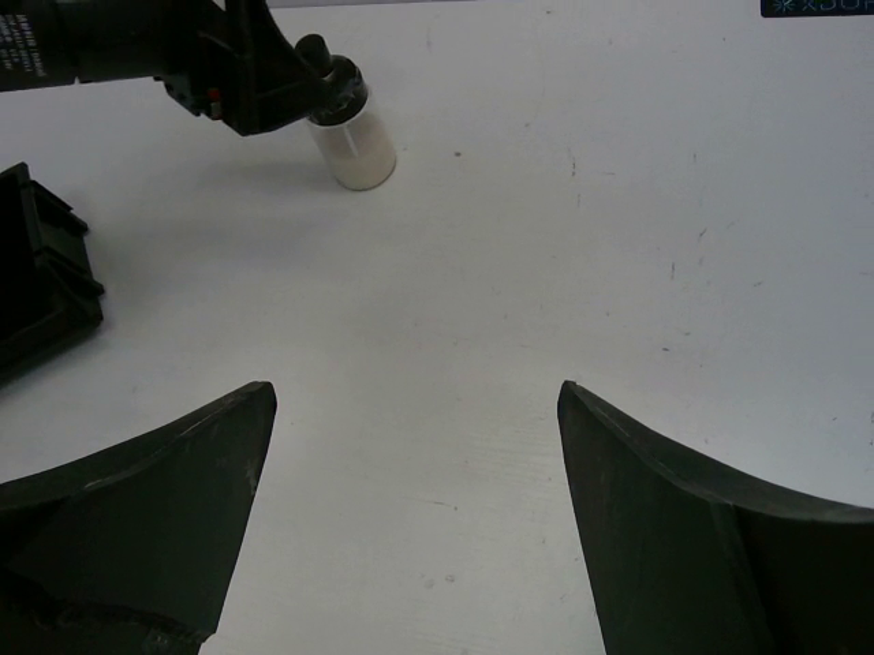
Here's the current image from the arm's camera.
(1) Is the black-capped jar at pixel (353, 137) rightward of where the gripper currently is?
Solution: no
